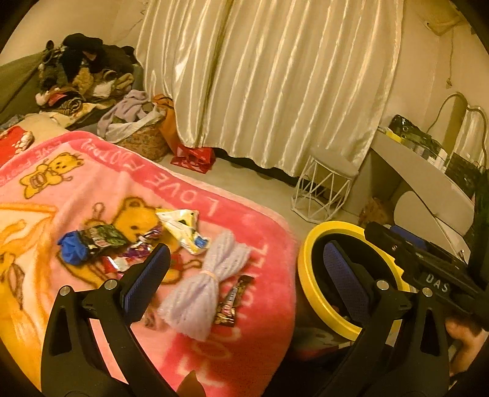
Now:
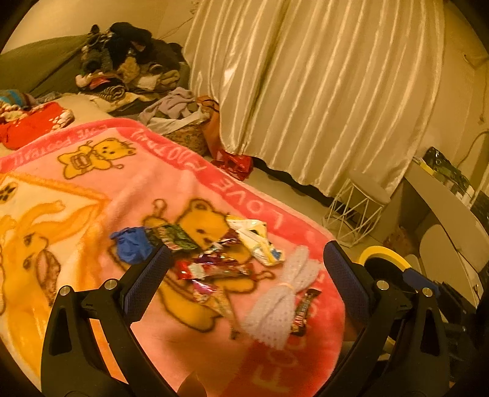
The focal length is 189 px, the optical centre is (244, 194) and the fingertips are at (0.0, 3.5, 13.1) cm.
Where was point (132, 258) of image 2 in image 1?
[70, 258]
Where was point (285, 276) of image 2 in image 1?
[206, 264]
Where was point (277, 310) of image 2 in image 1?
[198, 300]
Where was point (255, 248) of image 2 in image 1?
[181, 237]
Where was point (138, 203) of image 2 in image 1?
[81, 209]
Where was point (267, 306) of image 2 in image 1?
[181, 295]
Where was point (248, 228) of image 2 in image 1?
[178, 218]
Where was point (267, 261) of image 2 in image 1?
[191, 250]
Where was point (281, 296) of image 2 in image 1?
[199, 284]
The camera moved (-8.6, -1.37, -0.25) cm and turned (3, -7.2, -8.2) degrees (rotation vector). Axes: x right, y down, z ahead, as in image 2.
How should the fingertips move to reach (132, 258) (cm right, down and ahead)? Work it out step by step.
In image 1: (70, 258)
Lens distortion: too large to triangulate
Estimated depth ≈ 18.1 cm
Right of the camera ≈ -13.0 cm
Down from the camera ≈ 7.4 cm
Offset = (right, down, depth) - fingertips = (-13.0, 7.4, 18.1) - (0.0, 3.5, 13.1) = (-13.0, 3.9, 5.0) cm
Between the fingers? no
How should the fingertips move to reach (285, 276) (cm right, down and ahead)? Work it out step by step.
In image 1: (206, 264)
Lens distortion: too large to triangulate
Estimated depth ≈ 22.4 cm
Right of the camera ≈ 5.3 cm
Down from the camera ≈ 10.7 cm
Offset = (right, down, depth) - fingertips = (5.3, 10.7, 22.4) - (0.0, 3.5, 13.1) = (5.3, 7.2, 9.3) cm
Between the fingers? no
